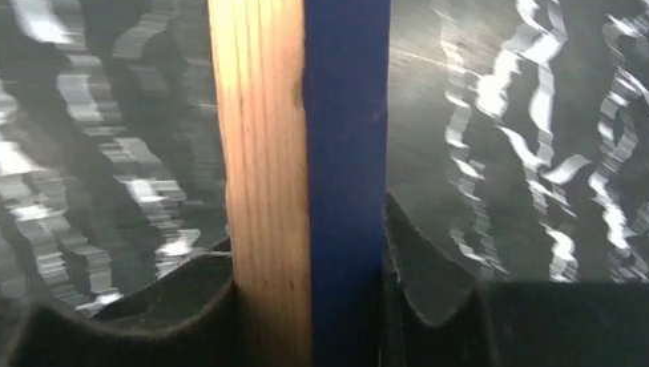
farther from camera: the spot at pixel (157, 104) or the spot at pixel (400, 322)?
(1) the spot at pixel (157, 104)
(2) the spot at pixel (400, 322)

(1) the spot at pixel (157, 104)

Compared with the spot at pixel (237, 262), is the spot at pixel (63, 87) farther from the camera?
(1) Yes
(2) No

(1) Yes

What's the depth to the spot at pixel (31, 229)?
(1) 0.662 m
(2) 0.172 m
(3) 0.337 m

(3) 0.337 m

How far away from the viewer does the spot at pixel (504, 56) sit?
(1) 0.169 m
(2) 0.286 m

(2) 0.286 m

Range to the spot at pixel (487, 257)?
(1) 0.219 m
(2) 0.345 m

(2) 0.345 m

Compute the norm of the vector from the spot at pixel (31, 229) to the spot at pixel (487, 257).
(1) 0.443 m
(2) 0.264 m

(2) 0.264 m

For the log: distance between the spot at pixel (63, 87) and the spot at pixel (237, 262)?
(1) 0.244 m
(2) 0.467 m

(1) 0.244 m

